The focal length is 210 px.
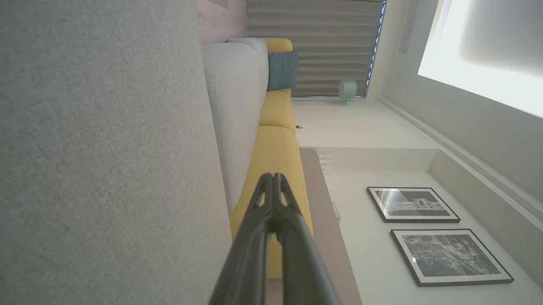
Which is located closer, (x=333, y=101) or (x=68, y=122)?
(x=68, y=122)

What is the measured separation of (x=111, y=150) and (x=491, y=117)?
265.4 cm

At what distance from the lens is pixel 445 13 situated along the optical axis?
7.634 ft

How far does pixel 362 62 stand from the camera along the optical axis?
11.217 ft

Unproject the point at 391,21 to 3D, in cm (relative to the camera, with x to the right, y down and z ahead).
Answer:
(181.8, -211.8, 302.8)

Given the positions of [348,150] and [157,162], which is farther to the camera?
[348,150]

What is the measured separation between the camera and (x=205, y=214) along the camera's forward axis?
35.4cm

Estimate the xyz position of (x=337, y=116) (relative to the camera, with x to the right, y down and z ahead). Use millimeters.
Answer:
(926, -634, 2894)

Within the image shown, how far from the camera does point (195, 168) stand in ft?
1.02

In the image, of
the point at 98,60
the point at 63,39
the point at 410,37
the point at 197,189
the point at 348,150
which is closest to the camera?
the point at 63,39

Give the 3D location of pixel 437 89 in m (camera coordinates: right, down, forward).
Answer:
(1.975, -0.858, 2.394)

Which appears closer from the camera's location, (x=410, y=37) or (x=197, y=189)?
(x=197, y=189)

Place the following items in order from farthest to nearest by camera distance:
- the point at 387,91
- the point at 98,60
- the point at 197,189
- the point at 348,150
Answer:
the point at 387,91, the point at 348,150, the point at 197,189, the point at 98,60

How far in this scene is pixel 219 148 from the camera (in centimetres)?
65.1

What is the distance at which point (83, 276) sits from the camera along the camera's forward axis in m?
0.14

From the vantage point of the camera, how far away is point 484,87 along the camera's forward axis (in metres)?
1.89

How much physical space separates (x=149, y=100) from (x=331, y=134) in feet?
7.62

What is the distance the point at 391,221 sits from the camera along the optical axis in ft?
5.26

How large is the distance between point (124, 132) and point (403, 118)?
132.59 inches

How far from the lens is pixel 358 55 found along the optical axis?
11.038 feet

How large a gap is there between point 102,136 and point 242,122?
0.64m

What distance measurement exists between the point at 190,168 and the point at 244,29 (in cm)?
318.9

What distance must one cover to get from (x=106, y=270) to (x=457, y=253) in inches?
74.64
